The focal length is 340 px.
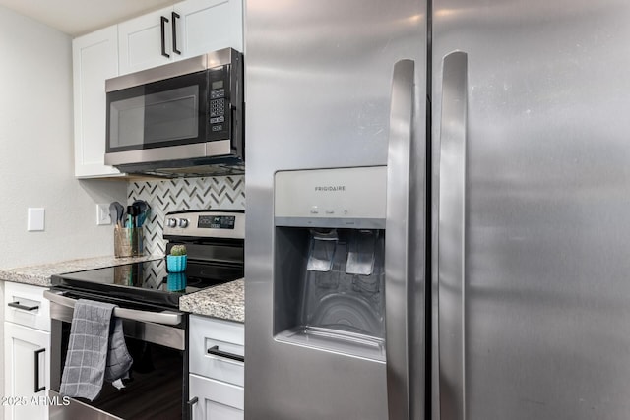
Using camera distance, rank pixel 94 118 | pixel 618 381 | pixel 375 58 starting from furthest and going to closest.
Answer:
pixel 94 118 > pixel 375 58 > pixel 618 381

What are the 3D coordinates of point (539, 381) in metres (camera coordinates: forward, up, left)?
(0.56, -0.28, -0.37)

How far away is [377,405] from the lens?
26.6 inches

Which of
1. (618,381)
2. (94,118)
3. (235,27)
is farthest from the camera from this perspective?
(94,118)

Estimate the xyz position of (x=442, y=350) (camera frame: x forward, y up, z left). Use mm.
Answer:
(598, -247, -224)

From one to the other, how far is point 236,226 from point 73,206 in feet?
3.28

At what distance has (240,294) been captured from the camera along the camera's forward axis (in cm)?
113

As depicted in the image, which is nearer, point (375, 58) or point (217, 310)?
point (375, 58)

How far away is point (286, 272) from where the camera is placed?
82 cm

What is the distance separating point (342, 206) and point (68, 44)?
80.5 inches

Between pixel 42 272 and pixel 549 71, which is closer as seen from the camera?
pixel 549 71

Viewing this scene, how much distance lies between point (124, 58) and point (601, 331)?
2049 millimetres

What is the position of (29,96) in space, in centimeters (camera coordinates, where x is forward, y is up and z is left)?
(171, 57, 143)

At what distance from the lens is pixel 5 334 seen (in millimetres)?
1602

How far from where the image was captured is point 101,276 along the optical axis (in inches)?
56.1

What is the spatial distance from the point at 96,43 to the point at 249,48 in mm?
1439

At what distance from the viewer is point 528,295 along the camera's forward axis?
1.87 feet

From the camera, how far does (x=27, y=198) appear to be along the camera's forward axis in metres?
1.71

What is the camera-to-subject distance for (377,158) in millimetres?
688

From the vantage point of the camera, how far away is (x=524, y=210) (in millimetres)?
571

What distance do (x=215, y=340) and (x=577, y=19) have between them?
1.13 metres

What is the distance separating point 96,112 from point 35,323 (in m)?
1.06

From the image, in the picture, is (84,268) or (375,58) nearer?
(375,58)
